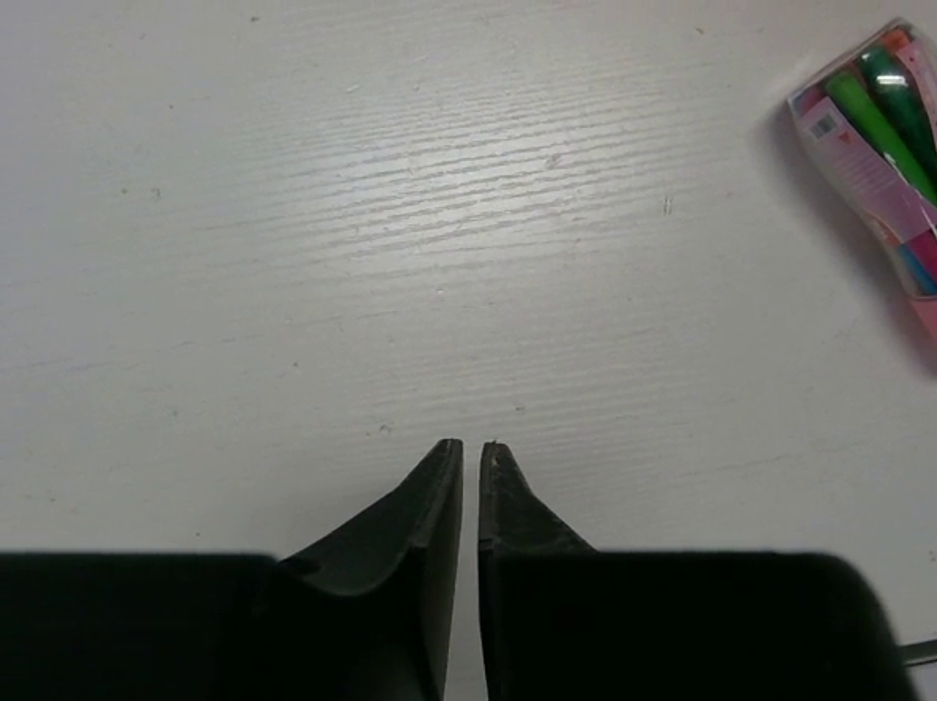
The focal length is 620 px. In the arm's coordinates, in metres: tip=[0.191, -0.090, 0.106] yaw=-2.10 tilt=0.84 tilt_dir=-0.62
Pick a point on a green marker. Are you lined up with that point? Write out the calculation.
Green marker: pixel (844, 87)
Where the gripper would land if lowered straight down: (458, 414)
Offset right in the image ~ 0.130 m
Offset up in the image ~ 0.114 m
Image right, in the arm's axes = (cos(yaw), sin(yaw)) = (cos(-2.10), sin(-2.10)) = (-0.505, -0.863)
Image up, in the arm's axes = (-sin(yaw), cos(yaw)) = (0.863, -0.505)
Move = offset right * image right + offset up * image up = 0.130 * (-0.505, -0.863) + 0.114 * (0.863, -0.505) = (0.033, -0.170) m
Target = tip + move = (0.191, -0.090) + (0.033, -0.170) = (0.224, -0.260) m
Distance to move = sqrt(0.033**2 + (-0.170)**2) = 0.173 m
Lined up (within 0.02 m)? 0.173 >= 0.02, so no
